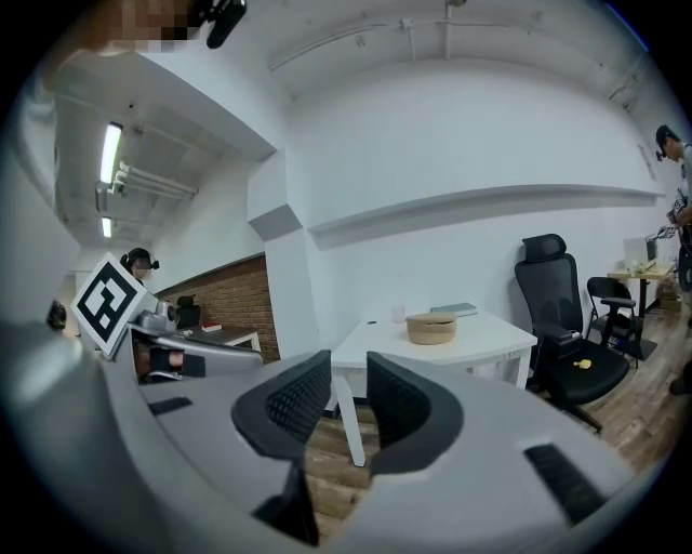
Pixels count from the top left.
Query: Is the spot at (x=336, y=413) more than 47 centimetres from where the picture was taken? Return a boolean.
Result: true
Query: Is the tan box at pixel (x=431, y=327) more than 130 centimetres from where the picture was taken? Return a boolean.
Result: false
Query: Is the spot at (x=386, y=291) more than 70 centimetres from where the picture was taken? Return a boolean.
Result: true
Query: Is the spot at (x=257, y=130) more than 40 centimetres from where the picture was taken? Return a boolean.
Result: true
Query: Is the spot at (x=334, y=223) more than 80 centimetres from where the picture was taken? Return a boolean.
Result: true
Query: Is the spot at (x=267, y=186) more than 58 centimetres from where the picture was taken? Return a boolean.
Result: true
